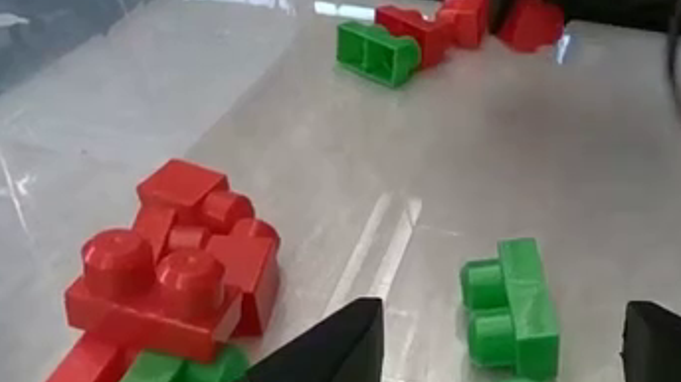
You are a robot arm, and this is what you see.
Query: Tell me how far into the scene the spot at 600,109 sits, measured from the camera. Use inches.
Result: roughly 18.8 inches
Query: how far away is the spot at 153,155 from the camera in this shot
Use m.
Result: roughly 0.444 meters
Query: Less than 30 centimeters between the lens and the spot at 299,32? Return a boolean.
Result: false
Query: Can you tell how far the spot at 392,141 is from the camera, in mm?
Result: roughly 456 millimeters
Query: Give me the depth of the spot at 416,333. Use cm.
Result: roughly 31.8 centimeters
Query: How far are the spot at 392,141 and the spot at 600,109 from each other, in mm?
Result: roughly 167 millimeters
